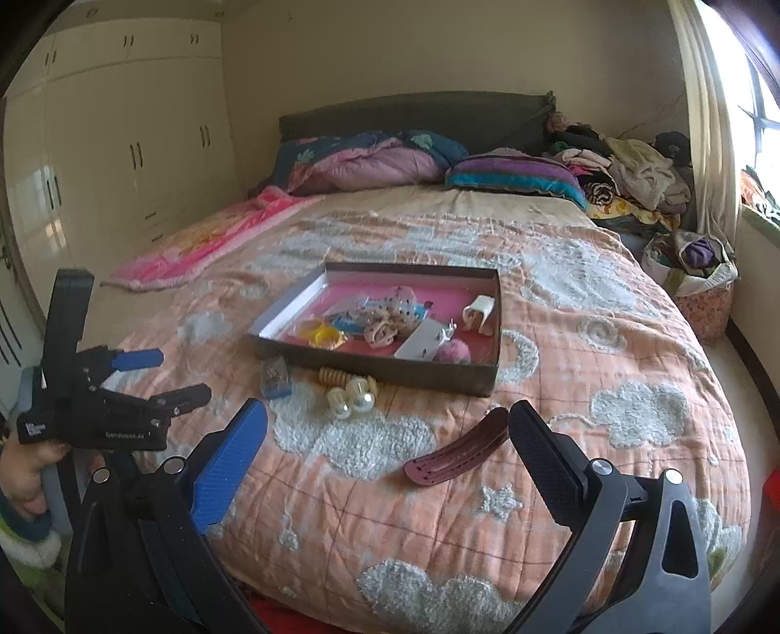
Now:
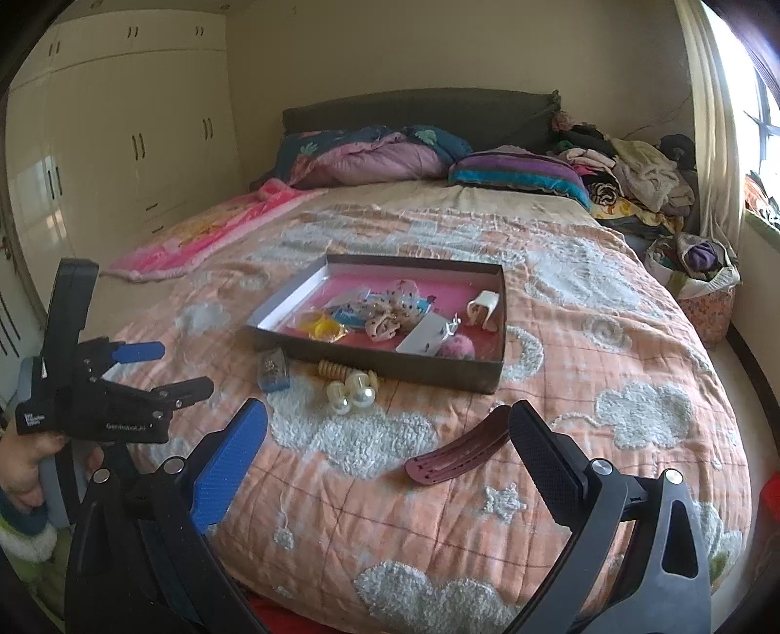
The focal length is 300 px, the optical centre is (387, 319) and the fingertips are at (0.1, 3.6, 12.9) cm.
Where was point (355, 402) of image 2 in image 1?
[355, 407]
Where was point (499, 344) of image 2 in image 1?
[494, 348]
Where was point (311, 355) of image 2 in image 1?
[312, 362]
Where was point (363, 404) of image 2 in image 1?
[363, 409]
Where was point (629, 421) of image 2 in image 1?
[624, 420]
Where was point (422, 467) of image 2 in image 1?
[421, 468]
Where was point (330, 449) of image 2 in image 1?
[332, 453]
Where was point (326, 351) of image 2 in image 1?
[326, 358]
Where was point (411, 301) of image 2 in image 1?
[408, 307]
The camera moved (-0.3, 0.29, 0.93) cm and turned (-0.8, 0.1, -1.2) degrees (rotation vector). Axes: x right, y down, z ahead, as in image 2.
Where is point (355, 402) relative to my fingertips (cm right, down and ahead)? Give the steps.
In image 1: (355, 407)
Lens distortion: small
Corrected for the turn = (355, 407) rotated by (0.8, -0.1, 1.2) degrees = (353, 402)
Parallax in x = 353 - 355 = -2 px, too small to triangulate
Depth ~ 26.7 cm
Right of the camera ~ -2.9 cm
Down from the camera ~ 7.6 cm
From the fingertips = (right, down, depth) - fingertips = (-2.9, 7.6, 26.7) - (0.1, 3.6, 12.9) = (-3.0, 4.0, 13.8) cm
Is that point where the fingertips would close? no
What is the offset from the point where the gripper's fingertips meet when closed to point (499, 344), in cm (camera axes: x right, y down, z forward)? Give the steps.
In image 1: (494, 348)
Lens distortion: small
Corrected for the turn = (494, 348) rotated by (0.8, -0.1, 1.2) degrees = (493, 346)
Parallax in x = 493 - 499 = -6 px, too small to triangulate
Depth ~ 30.1 cm
Right of the camera ~ 11.8 cm
Down from the camera ~ 2.6 cm
From the fingertips = (right, down, depth) - fingertips = (11.8, 2.6, 30.1) - (0.1, 3.6, 12.9) = (11.7, -1.0, 17.2) cm
Is that point where the fingertips would close? no
